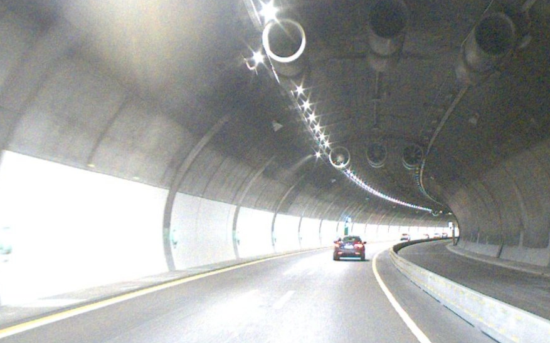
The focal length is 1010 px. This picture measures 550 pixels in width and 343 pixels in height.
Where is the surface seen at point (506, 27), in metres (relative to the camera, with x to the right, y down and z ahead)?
(6.70, -3.97, 29.23)

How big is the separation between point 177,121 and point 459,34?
9.78m

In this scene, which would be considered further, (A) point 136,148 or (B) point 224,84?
(B) point 224,84

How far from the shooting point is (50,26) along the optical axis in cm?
1903

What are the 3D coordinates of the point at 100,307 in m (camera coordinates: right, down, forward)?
(-3.46, 2.60, 20.36)

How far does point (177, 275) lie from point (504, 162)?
2607 centimetres

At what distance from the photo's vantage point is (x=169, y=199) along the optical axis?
3958 centimetres

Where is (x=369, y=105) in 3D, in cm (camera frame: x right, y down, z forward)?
(513, -343, 5531)

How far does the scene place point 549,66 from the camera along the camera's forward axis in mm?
32382

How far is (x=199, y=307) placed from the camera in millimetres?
20476

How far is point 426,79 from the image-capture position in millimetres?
44501

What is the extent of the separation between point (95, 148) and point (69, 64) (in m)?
5.95

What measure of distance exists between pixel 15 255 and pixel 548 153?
27692mm

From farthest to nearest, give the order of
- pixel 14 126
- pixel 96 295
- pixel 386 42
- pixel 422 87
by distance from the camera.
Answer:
pixel 422 87 → pixel 386 42 → pixel 96 295 → pixel 14 126

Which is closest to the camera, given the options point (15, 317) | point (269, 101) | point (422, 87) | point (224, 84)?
point (15, 317)

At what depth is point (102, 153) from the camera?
91.3 feet

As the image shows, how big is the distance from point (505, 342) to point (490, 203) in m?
60.0

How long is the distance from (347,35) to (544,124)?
395 inches

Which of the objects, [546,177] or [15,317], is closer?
[15,317]

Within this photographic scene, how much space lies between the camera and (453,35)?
34.1m

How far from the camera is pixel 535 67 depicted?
33652mm

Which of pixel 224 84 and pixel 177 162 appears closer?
pixel 224 84

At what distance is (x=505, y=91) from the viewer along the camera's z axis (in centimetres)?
3963
